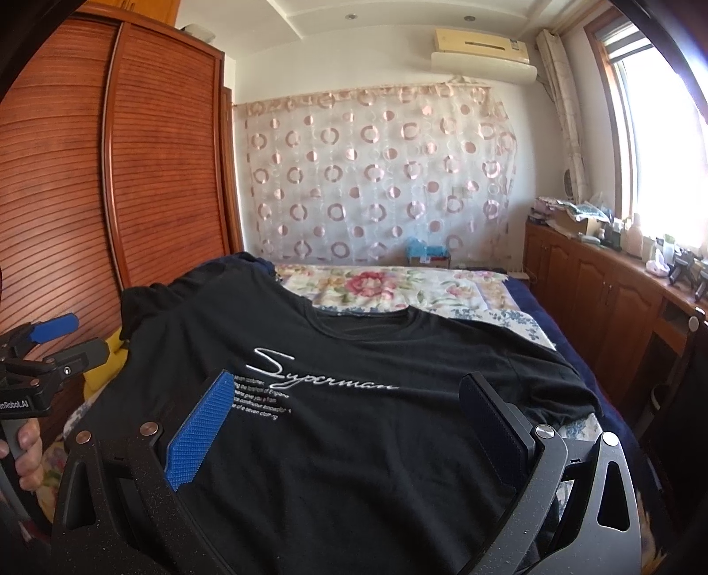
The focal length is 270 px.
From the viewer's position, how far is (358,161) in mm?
1941

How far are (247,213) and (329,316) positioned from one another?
213.0 centimetres

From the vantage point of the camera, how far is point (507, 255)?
1958 mm

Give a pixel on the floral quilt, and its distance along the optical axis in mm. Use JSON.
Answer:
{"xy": [390, 288], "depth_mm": 1267}

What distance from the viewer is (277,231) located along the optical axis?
2.274 meters

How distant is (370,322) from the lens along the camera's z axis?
0.442 m

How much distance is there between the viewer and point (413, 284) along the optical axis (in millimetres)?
1293

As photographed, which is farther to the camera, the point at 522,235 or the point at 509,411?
the point at 522,235

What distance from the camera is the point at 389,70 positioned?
5.245 feet

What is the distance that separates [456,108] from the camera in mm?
1612

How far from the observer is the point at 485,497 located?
0.487 feet

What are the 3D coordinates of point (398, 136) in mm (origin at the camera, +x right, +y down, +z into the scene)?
(393, -1202, 1807)

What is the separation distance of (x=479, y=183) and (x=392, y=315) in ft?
6.103

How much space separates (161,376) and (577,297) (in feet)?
5.992

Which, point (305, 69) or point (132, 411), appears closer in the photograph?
point (132, 411)

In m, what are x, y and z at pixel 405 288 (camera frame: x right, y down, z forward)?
(0.275, -0.025, 1.260)

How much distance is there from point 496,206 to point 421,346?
1968 mm

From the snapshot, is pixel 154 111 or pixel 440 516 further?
pixel 154 111
